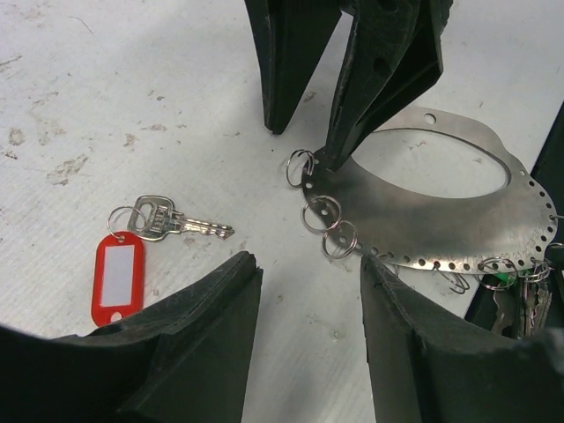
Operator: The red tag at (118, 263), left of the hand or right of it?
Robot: left
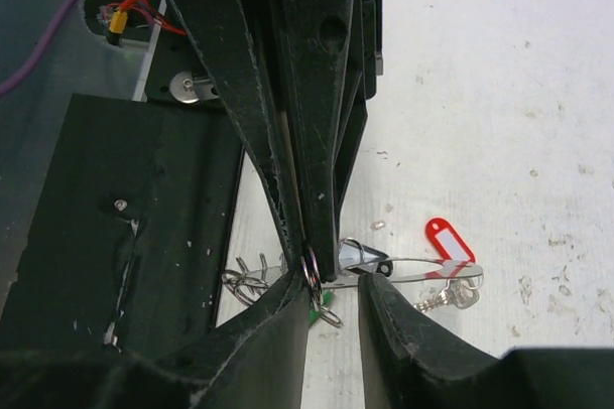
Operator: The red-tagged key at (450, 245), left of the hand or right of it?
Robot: right
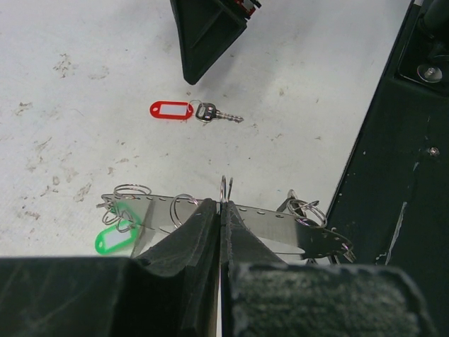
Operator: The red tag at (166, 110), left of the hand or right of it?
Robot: left
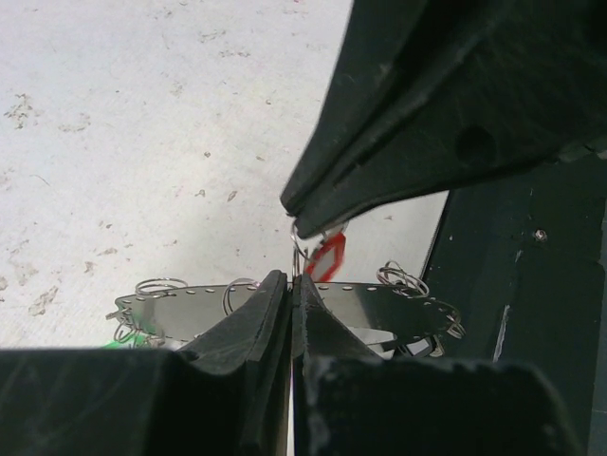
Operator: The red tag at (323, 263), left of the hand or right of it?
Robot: right
